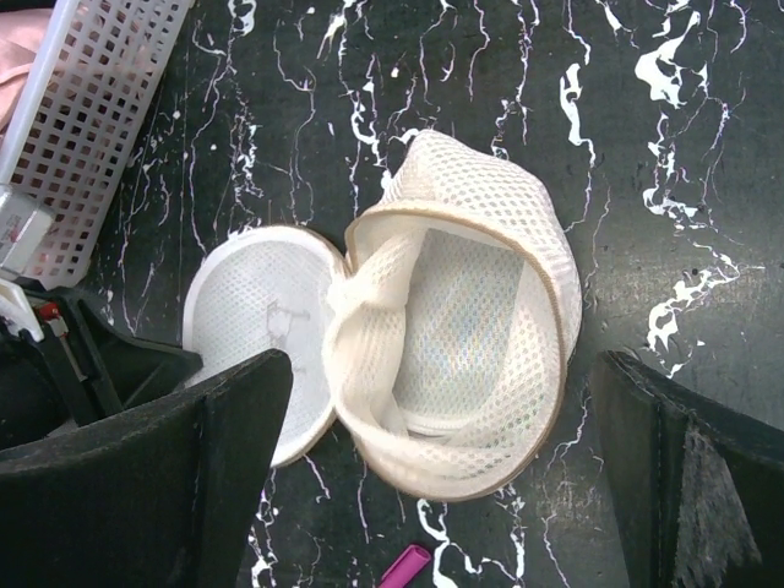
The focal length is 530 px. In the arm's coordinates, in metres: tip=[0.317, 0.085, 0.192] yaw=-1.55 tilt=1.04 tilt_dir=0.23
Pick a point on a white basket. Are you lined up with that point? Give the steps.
White basket: pixel (109, 42)
Where the gripper would land, going straight down: (515, 362)
Gap right in the picture ≈ -0.283 m
Gap up in the picture ≈ 0.218 m
Picture right, in the arm's axes = (cos(yaw), sin(yaw)) = (cos(-1.55), sin(-1.55)) = (0.021, -1.000)
Picture up, in the arm's axes = (-sin(yaw), cos(yaw)) = (1.000, 0.021)
Move = gap right · picture right + gap up · picture up = -0.283 · (0.021, -1.000) + 0.218 · (1.000, 0.021) = (0.212, 0.288) m
New position = tip + move = (0.317, 0.085) + (0.212, 0.288) = (0.529, 0.373) m
Length of the move = √(0.212² + 0.288²) = 0.358 m
Lined up (within 0.02 m)? 0.358 ≥ 0.02, so no
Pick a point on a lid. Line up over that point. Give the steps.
Lid: pixel (256, 309)
Where the gripper would land, going straight down: (515, 362)
Gap right in the picture ≈ -0.200 m
Gap up in the picture ≈ 0.037 m
Picture right, in the arm's axes = (cos(yaw), sin(yaw)) = (cos(-1.55), sin(-1.55)) = (0.021, -1.000)
Picture up, in the arm's axes = (-sin(yaw), cos(yaw)) = (1.000, 0.021)
Move = gap right · picture right + gap up · picture up = -0.200 · (0.021, -1.000) + 0.037 · (1.000, 0.021) = (0.033, 0.201) m
New position = tip + move = (0.317, 0.085) + (0.033, 0.201) = (0.350, 0.286) m
Length of the move = √(0.033² + 0.201²) = 0.204 m
Lined up before the move (within 0.02 m)? 0.204 ≥ 0.02, so no
